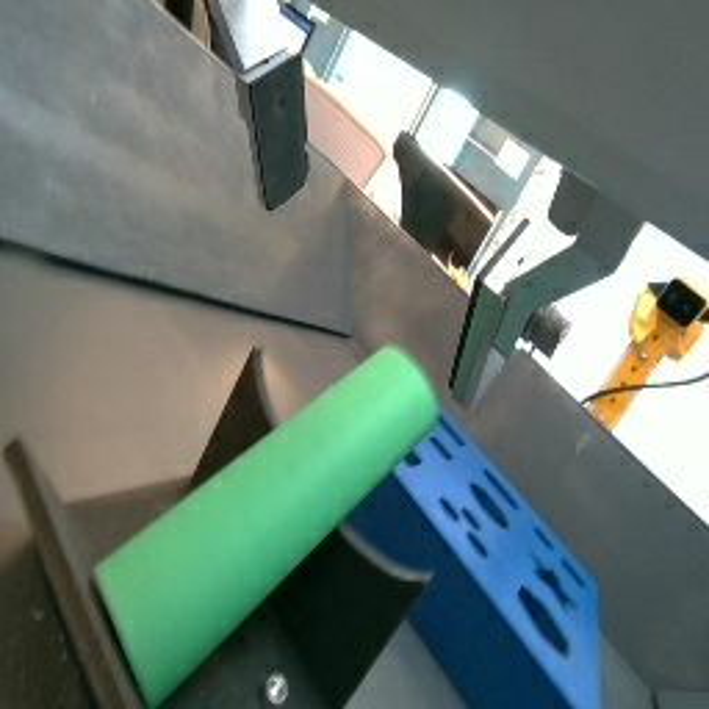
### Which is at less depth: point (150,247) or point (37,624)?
That's point (37,624).

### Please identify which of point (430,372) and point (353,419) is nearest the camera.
Looks like point (353,419).

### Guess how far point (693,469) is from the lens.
Approximately 236.5 centimeters.

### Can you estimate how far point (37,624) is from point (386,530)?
About 20.4 centimeters apart.

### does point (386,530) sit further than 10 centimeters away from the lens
yes

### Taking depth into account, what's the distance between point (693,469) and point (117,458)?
It's about 298.8 centimeters.

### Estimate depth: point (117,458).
22.6 centimeters.

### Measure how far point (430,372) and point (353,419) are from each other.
Roughly 44.4 centimeters.

